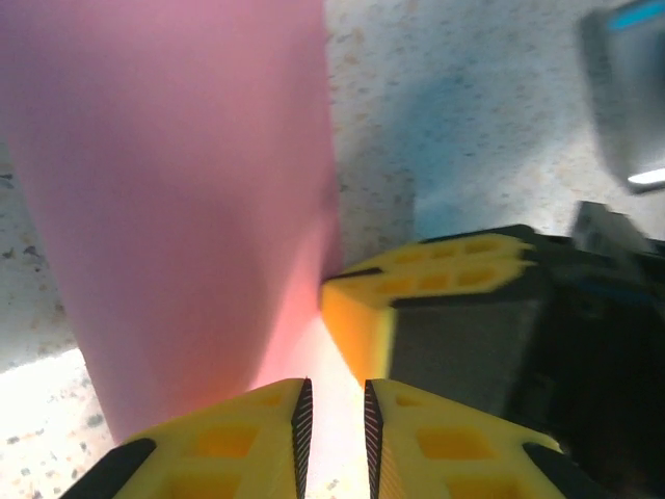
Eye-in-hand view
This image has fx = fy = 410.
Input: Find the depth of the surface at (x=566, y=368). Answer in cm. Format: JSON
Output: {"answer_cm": 9.9}
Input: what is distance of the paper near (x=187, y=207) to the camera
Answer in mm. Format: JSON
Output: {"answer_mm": 106}
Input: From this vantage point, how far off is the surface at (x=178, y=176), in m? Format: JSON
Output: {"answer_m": 0.103}
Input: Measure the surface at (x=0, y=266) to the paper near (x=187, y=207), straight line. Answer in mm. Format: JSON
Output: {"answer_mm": 42}
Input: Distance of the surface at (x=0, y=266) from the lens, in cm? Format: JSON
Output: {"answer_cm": 8.6}
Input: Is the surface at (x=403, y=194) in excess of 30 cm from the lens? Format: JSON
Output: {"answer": false}
